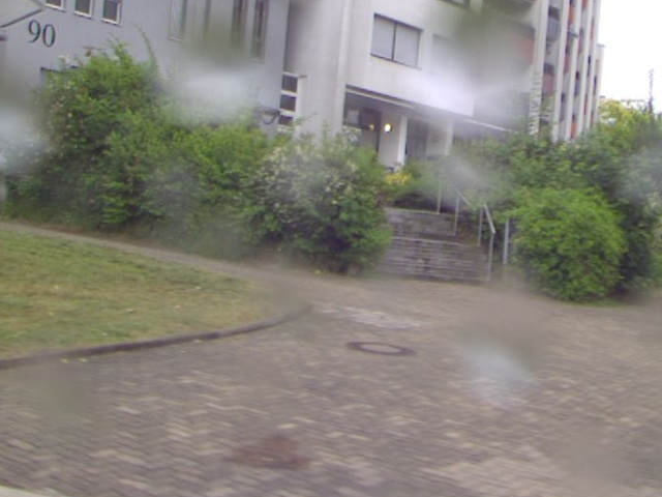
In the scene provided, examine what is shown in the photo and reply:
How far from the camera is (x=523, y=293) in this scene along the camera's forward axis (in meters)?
19.4

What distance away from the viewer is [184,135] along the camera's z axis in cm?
2205

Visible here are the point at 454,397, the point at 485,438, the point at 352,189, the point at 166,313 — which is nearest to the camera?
the point at 485,438

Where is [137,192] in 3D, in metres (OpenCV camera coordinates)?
(-4.03, -1.12, 21.79)

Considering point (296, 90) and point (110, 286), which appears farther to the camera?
point (296, 90)

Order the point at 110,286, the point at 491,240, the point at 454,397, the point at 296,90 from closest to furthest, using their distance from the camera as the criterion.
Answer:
the point at 454,397 < the point at 110,286 < the point at 491,240 < the point at 296,90

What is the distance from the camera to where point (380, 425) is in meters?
7.78

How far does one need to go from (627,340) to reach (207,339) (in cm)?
666

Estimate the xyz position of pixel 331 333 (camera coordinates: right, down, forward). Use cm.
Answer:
(2, 96, 1183)

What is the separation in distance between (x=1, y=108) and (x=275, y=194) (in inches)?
447

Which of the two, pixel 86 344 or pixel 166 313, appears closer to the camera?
pixel 86 344

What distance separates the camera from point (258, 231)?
1975 centimetres

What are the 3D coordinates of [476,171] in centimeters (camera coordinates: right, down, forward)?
(335, -170, 2331)

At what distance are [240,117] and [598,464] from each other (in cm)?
1690

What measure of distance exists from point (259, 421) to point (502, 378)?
11.7 feet

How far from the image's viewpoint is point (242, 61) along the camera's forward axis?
3286 cm

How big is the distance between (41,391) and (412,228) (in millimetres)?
16340

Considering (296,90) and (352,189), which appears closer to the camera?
(352,189)

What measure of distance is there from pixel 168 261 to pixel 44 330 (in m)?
8.35

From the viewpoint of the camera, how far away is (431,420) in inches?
318

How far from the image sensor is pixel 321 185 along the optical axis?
18809 mm

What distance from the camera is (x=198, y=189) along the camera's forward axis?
2129cm

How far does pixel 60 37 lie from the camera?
28431 millimetres
